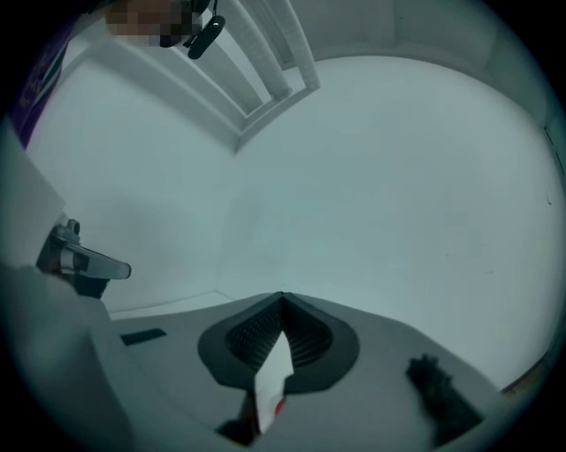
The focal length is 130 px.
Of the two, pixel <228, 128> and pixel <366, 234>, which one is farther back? pixel <228, 128>
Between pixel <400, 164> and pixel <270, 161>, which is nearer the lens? pixel <400, 164>
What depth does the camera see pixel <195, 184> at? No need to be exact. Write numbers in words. five hundred sixty-two millimetres
